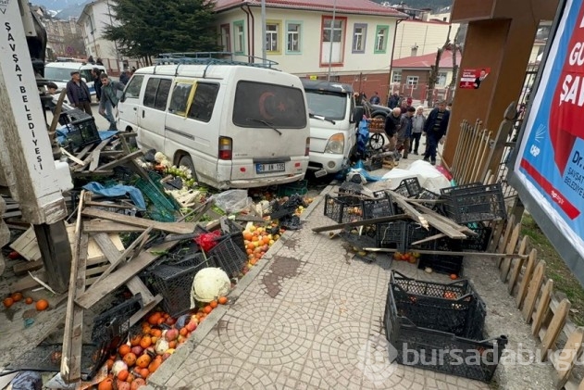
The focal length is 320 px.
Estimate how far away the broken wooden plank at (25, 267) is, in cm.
361.1
